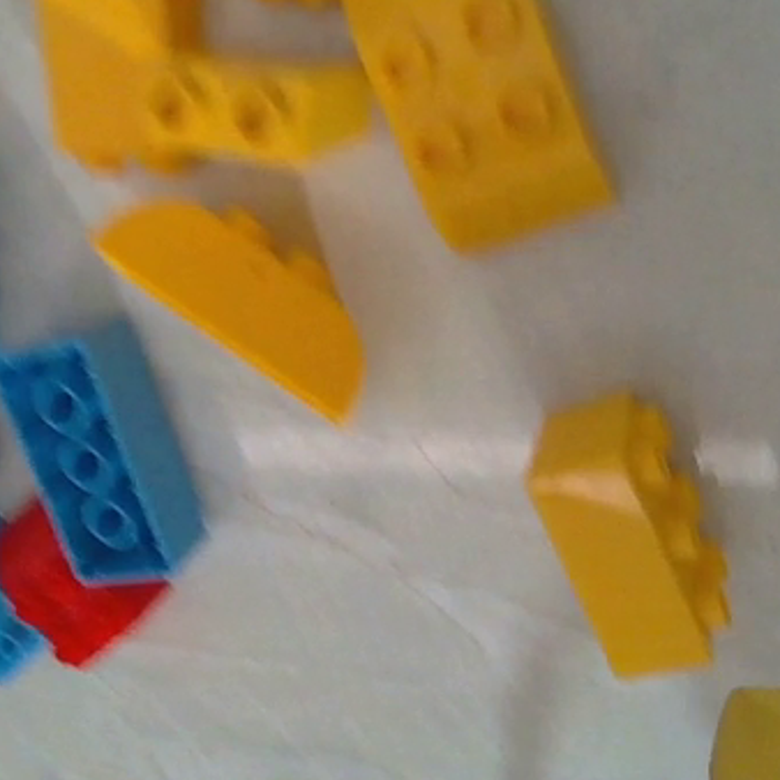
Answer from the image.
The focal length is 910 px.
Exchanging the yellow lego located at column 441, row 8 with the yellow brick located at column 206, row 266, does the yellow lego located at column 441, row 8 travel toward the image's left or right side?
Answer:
Left
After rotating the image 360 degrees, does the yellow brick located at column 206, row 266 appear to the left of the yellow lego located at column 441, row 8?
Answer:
Yes
